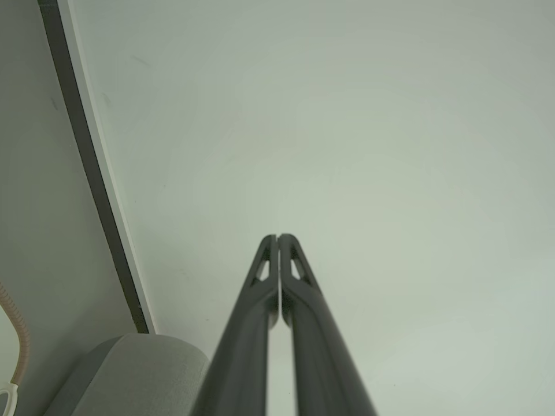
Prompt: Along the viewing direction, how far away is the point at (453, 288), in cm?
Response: Approximately 82 cm.

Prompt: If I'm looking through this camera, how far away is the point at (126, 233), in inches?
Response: Approximately 30 in.

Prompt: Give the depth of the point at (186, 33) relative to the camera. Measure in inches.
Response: Approximately 22 in.

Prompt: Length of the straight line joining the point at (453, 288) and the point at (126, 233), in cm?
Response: Approximately 95 cm.

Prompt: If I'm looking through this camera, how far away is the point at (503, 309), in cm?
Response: Approximately 84 cm.

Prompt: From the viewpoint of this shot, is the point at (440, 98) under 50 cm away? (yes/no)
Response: No.

